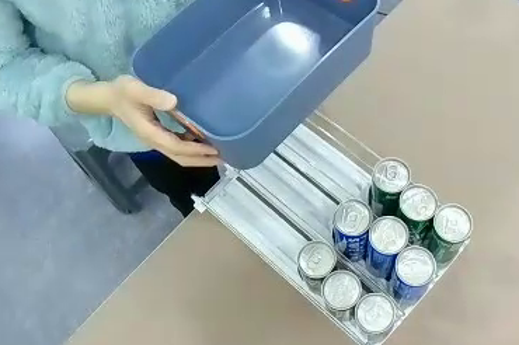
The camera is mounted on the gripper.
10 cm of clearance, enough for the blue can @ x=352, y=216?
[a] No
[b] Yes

b

